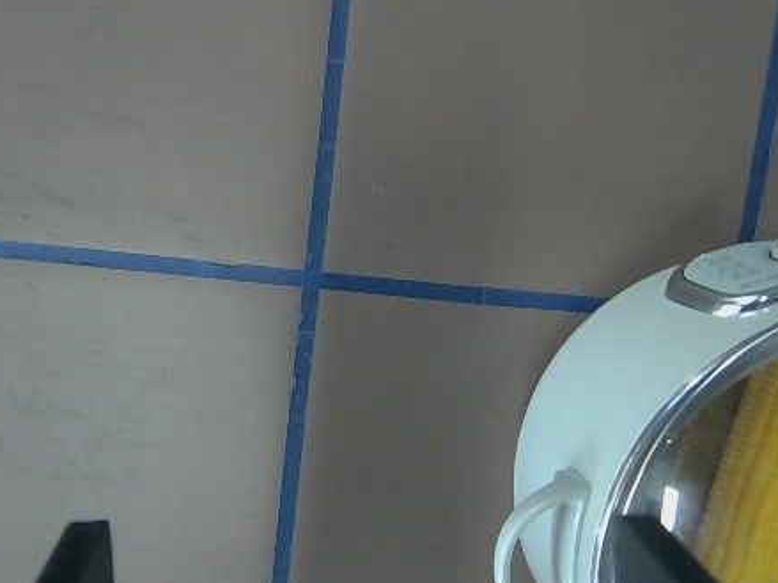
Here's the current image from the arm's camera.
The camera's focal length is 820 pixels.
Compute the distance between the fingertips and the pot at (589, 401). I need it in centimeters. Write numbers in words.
Twenty-six centimetres.

